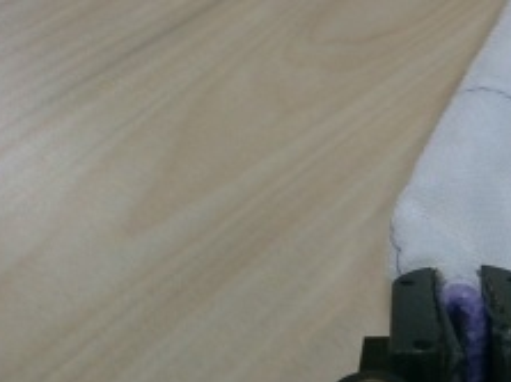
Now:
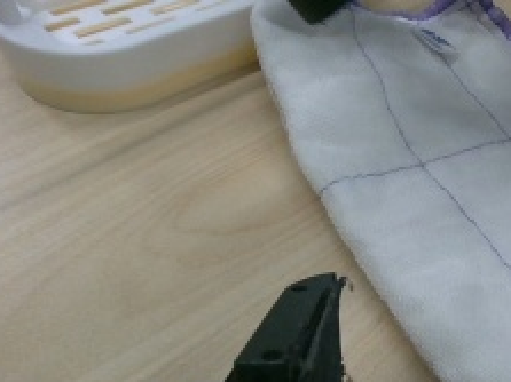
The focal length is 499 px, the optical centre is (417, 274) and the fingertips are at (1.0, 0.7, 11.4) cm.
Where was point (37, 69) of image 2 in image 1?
out of view
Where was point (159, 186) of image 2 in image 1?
[287, 9]
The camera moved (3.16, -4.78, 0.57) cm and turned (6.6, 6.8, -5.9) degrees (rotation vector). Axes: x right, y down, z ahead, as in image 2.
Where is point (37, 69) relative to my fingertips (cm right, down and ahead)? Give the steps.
Match in image 1: out of view, so can't triangulate
Depth ≈ 17.0 cm
Right of the camera ≈ -13.1 cm
Down from the camera ≈ -7.1 cm
From the fingertips = (right, down, depth) − fingertips = (-13.1, -7.1, 17.0) − (1.0, 0.7, 11.4) = (-14.1, -7.8, 5.6) cm
Between the fingers? no
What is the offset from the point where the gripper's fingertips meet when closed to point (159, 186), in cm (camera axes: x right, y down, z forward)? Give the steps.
Match in image 1: (287, 9)
Lens distortion: small
With the camera's turn undone = (287, 9) rotated by (-6.6, -6.8, 5.9) degrees = (256, 57)
Parallax in y = 57 − 186 = -129 px
Pixels from centre = 57 − 274 = -217 px
Depth = (focal length × move down − pixels from centre × move ahead) / parallax = (499 × (-4.78) − (-217) × 0.57) / (-129) = (-2385.22 − (-123.69)) / (-129) = -2261.53 / (-129) = 17.5 cm
Right of the camera = (x − centre x) × depth / focal length = (159 − 417) × 17.5 / 499 = -9.0 cm
Down from the camera = (y − centre y) × depth / focal length = (186 − 274) × 17.5 / 499 = -3.1 cm
From the fingertips = (right, down, depth) − fingertips = (-9.0, -3.1, 17.5) − (1.0, 0.7, 11.4) = (-10.0, -3.8, 6.1) cm
Between the fingers? no
